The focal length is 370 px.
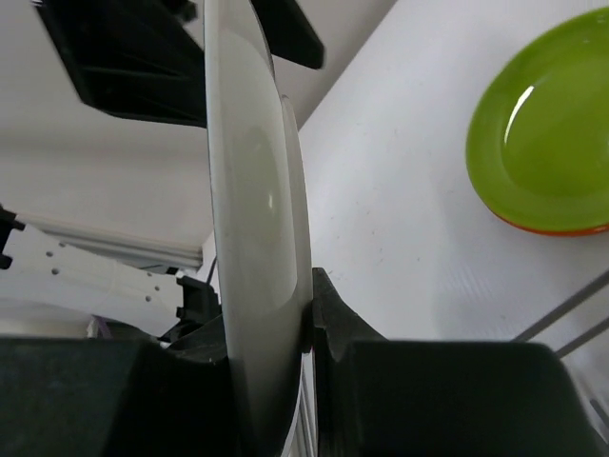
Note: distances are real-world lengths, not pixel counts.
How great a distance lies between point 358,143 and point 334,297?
0.399m

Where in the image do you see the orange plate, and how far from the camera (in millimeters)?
(557, 228), 240 millimeters

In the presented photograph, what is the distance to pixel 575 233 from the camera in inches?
9.18

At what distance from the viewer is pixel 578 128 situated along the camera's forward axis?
0.256 metres

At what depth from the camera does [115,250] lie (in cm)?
79.8

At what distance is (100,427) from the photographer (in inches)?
1.20

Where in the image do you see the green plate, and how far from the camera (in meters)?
[542,123], 0.277 meters

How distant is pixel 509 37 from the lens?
1.084 feet

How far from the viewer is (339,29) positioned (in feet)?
1.708

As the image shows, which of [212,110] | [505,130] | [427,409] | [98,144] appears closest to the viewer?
[427,409]

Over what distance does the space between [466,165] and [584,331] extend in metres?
0.146

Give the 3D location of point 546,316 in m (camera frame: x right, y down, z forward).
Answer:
(0.161, 0.063, 0.255)

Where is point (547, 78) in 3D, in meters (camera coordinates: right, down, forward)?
(0.178, -0.112, 0.280)

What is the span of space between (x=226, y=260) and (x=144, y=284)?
0.430 meters

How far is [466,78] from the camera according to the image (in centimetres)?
36.0

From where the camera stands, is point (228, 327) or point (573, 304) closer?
point (228, 327)

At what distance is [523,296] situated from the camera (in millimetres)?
270

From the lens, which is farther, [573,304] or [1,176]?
[1,176]

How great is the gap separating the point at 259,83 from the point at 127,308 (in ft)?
1.388
